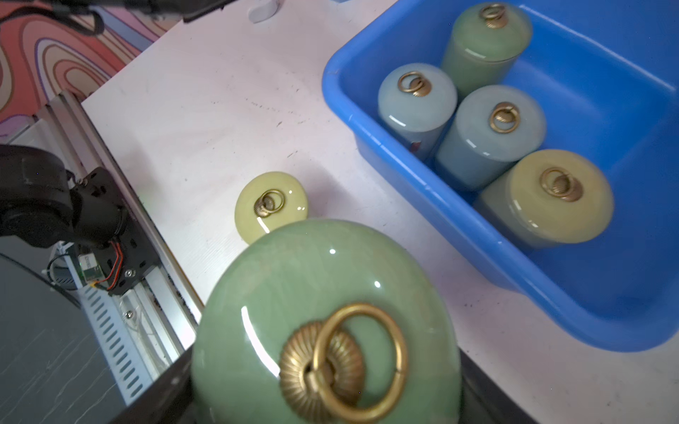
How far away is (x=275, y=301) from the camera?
0.211 ft

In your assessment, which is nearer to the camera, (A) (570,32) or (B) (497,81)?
(B) (497,81)

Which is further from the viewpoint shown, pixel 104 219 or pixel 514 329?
pixel 104 219

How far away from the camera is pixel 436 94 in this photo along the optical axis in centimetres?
25.2

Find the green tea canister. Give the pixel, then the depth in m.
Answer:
[312,279], 0.066 m

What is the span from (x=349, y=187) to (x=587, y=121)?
0.33 m

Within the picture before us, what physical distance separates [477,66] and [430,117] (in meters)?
0.09

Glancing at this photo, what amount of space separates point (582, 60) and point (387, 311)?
0.50 meters

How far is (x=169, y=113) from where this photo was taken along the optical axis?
0.41 metres

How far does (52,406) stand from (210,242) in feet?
0.86

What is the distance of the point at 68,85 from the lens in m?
0.46

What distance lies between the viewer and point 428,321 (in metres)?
0.07

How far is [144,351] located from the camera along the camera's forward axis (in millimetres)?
306

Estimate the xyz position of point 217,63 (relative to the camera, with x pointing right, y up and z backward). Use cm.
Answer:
(-20.1, 25.0, -43.2)

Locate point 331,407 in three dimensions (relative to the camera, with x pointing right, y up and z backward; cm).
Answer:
(0.1, -4.2, -5.4)

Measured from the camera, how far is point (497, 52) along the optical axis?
0.852 ft

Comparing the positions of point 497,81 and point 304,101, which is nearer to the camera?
point 497,81

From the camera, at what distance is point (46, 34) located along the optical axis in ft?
1.31
